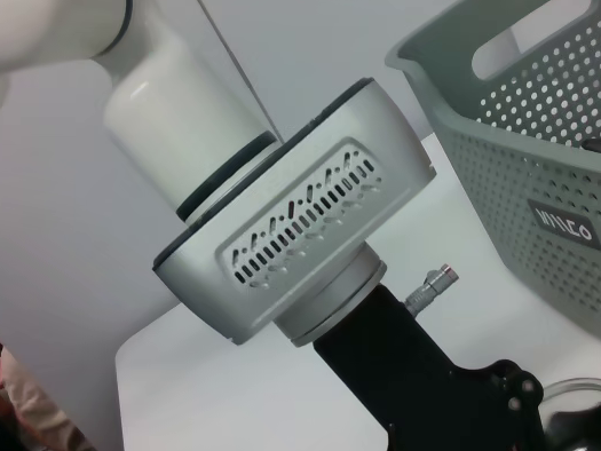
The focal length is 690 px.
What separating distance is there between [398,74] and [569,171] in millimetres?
537

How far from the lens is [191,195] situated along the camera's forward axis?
0.30 meters

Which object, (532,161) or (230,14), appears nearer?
(532,161)

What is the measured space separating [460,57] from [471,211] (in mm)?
172

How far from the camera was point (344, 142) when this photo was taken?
27.5cm

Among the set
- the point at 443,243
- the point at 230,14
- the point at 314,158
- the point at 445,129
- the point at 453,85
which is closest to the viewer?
the point at 314,158

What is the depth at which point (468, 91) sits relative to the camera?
530 mm

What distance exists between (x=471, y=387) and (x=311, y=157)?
130mm

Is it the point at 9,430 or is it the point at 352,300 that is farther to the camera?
the point at 9,430

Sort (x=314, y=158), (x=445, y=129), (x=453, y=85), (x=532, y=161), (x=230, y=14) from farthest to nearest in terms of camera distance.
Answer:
(x=230, y=14) → (x=453, y=85) → (x=445, y=129) → (x=532, y=161) → (x=314, y=158)

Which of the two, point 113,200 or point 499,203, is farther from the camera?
point 113,200

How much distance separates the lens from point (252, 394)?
0.59m

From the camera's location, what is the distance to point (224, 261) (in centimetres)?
27.7

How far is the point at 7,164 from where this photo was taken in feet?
2.40

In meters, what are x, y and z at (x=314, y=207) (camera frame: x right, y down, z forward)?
(0.006, -0.007, 0.277)

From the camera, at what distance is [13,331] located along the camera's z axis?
78.5 cm

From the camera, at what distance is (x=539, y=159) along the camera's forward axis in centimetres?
34.8

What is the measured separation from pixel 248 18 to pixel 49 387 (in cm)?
48.4

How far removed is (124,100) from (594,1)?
15.76 inches

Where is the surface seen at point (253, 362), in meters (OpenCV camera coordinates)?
(-0.042, 0.124, 0.628)

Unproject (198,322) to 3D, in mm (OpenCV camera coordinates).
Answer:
(-110, 105, 752)

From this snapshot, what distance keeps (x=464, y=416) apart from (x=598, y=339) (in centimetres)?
17.0

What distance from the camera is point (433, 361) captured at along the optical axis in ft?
1.03
